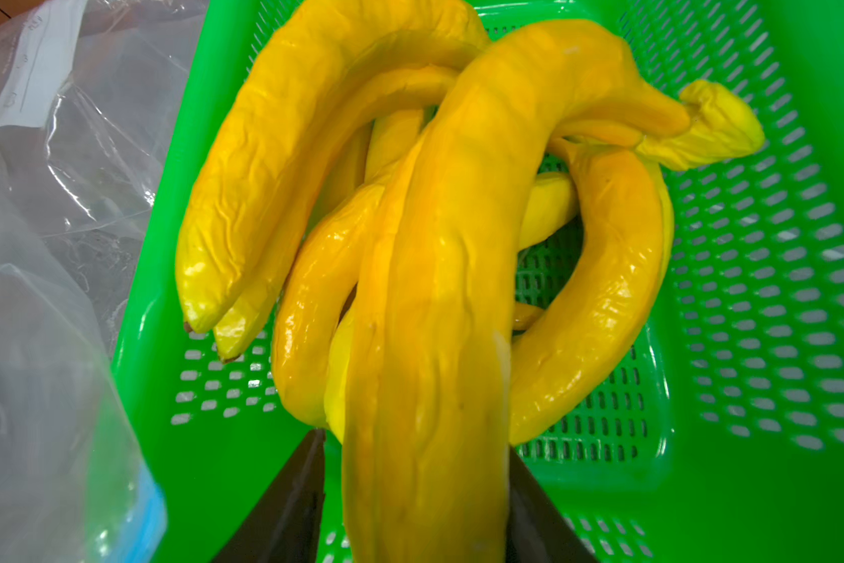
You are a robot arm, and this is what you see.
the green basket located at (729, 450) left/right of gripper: right
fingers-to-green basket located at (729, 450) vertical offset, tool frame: down 1.9 inches
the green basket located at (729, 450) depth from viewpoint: 5.8 inches
